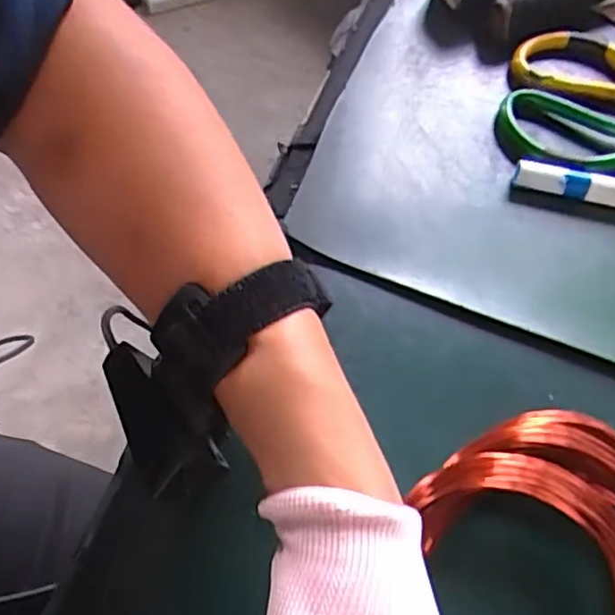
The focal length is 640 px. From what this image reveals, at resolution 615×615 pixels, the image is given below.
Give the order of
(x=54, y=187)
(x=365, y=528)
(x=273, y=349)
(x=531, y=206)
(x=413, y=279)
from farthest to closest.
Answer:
(x=531, y=206), (x=413, y=279), (x=54, y=187), (x=273, y=349), (x=365, y=528)

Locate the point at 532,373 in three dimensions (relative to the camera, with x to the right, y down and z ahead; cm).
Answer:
(12.1, 3.8, 35.0)

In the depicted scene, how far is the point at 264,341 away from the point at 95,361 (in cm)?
96.6

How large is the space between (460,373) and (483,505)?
0.081m

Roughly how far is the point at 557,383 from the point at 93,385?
0.922 meters

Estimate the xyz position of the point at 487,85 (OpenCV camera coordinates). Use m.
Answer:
(0.118, -0.144, 0.451)

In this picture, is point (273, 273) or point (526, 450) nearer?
point (273, 273)

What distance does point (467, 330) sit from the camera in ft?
1.176

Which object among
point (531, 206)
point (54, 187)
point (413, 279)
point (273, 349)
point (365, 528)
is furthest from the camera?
point (531, 206)

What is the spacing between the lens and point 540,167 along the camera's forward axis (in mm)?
402

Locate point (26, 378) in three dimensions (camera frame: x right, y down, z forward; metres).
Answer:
(-0.509, 0.133, 1.113)

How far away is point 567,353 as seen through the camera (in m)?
0.355

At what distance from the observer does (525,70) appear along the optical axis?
0.447m

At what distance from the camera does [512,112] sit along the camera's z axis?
43.3 cm

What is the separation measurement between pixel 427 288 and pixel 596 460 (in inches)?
4.92

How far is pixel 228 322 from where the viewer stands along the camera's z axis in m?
0.230

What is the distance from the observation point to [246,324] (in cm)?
22.8

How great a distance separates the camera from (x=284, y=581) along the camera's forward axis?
0.652 feet

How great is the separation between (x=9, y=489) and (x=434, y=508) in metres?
0.320

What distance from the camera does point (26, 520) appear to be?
1.430ft

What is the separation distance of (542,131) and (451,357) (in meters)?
0.169

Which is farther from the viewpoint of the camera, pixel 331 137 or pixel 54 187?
pixel 331 137

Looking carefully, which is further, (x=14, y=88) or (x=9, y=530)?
(x=9, y=530)
